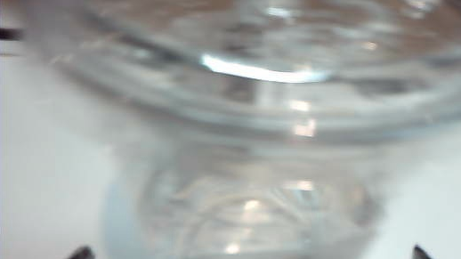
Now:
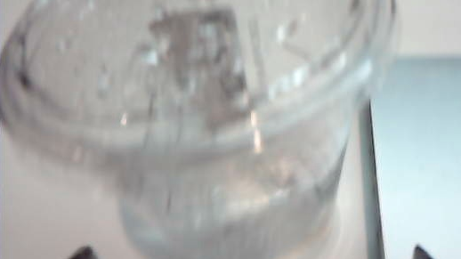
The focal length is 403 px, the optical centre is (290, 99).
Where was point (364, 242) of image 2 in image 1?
out of view
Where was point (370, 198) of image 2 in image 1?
out of view
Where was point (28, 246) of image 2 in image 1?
out of view
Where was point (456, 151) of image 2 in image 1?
out of view
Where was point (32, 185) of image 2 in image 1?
out of view
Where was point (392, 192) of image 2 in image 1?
out of view
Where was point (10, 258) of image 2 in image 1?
out of view
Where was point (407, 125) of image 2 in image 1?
out of view
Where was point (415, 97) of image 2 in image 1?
out of view
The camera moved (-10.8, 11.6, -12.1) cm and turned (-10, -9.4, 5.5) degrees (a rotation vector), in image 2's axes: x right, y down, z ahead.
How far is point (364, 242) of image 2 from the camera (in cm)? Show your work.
Same point in image 1: out of view, so can't triangulate
Estimated depth ≈ 17.8 cm
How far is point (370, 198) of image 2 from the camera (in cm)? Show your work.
Same point in image 1: out of view, so can't triangulate
Estimated depth ≈ 18.6 cm
